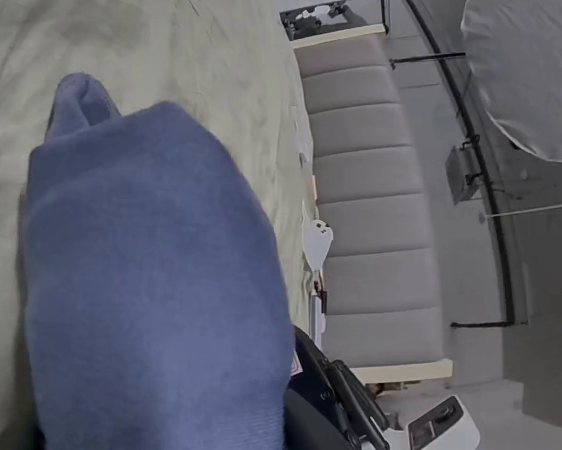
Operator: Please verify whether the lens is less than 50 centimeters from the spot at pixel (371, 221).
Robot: No
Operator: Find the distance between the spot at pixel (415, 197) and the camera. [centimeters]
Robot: Around 102.1 centimeters
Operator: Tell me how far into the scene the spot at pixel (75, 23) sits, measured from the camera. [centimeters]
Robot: Around 9.0 centimeters
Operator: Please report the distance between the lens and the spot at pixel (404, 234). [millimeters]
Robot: Around 999 millimeters
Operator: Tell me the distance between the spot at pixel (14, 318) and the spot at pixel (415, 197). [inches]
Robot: Around 42.2 inches
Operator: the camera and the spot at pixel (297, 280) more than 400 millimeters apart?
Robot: Yes
